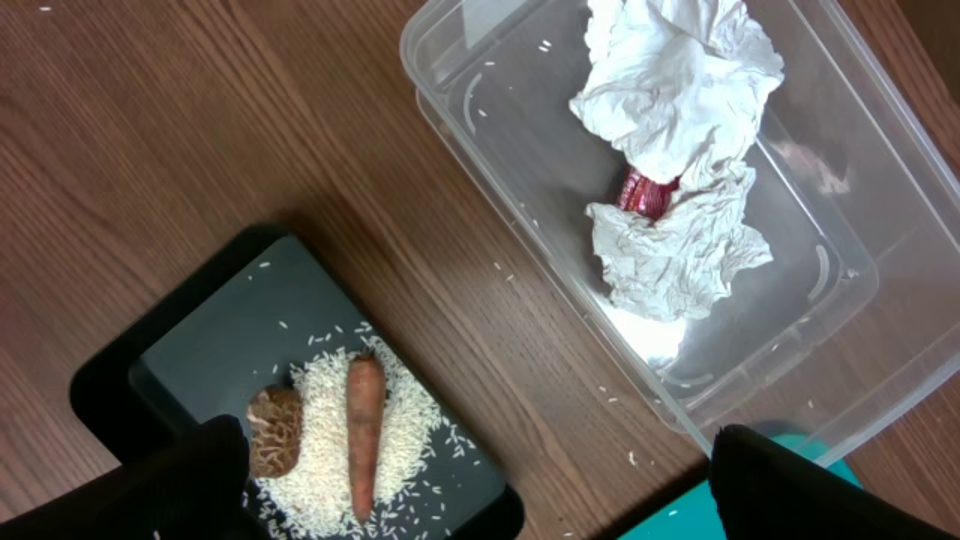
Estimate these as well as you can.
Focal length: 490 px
Seen from the wrist camera, the white rice at (308, 494) sits off the gripper axis vertically, at twenty-three centimetres down.
The forward offset of the orange carrot at (365, 375) from the gripper's fingertips along the gripper's axis is nineteen centimetres.
Along the camera's viewing axis, the white rice at (308, 494) is thirty-five centimetres out.
